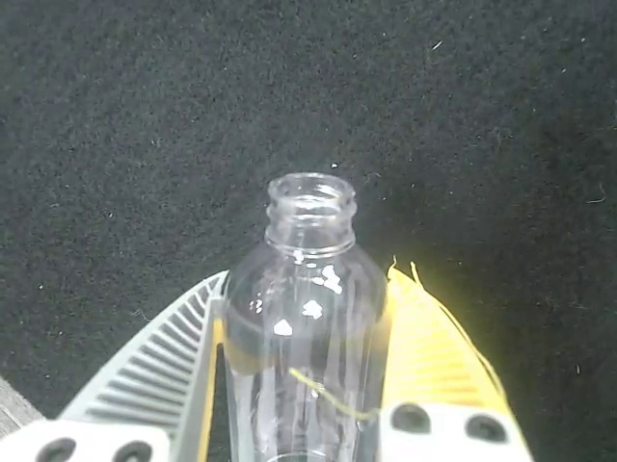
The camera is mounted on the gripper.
- distance camera to the spot at (69, 89): 169 mm
- the spot at (113, 126) observed depth: 169 mm
- the spot at (161, 331) observed depth: 101 mm
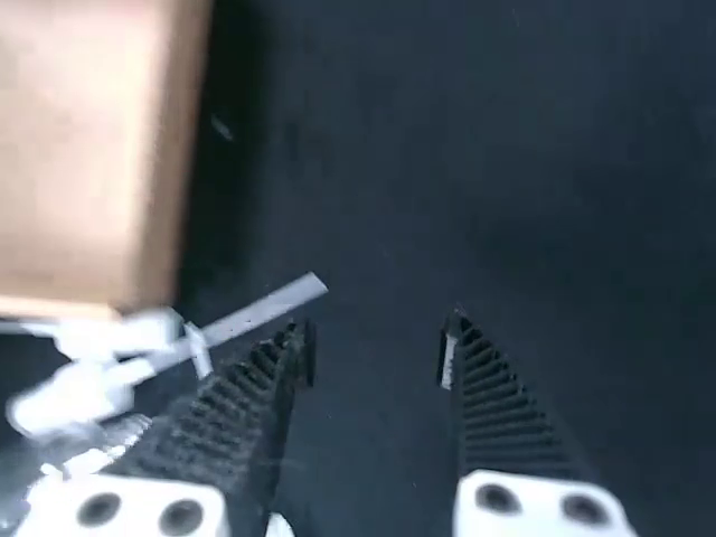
- distance camera to the spot at (216, 348): 225 mm
- the spray tops near (113, 370) observed depth: 217 mm
- the spot at (175, 373) observed depth: 225 mm
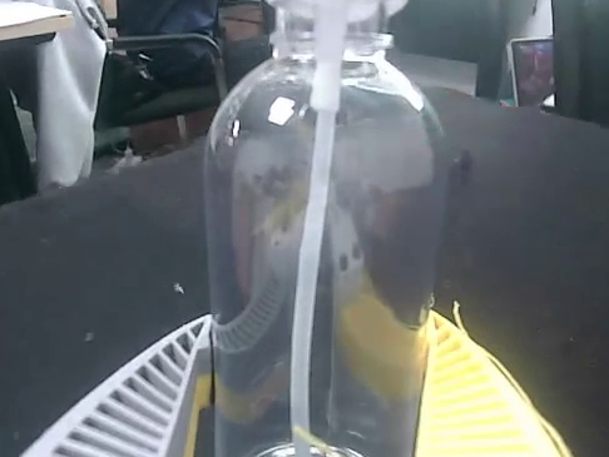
- distance camera to the spot at (490, 117): 429 mm
- the spot at (590, 327) observed depth: 233 mm
- the spot at (34, 392) observed depth: 203 mm
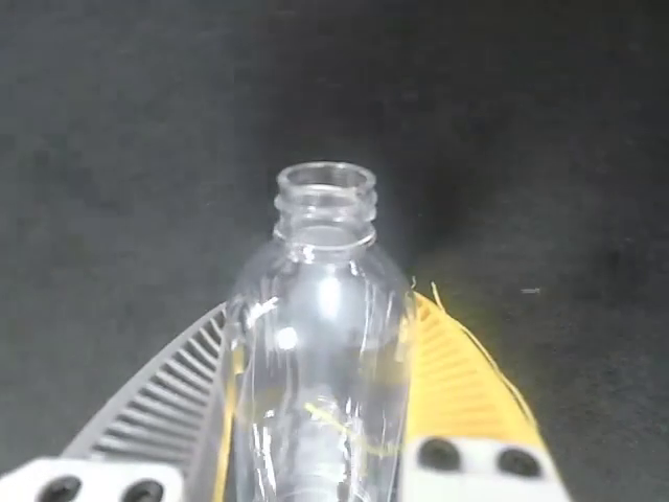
- distance camera to the spot at (71, 472): 72 mm
- the spot at (451, 83) observed depth: 129 mm
- the spot at (95, 192) observed depth: 154 mm
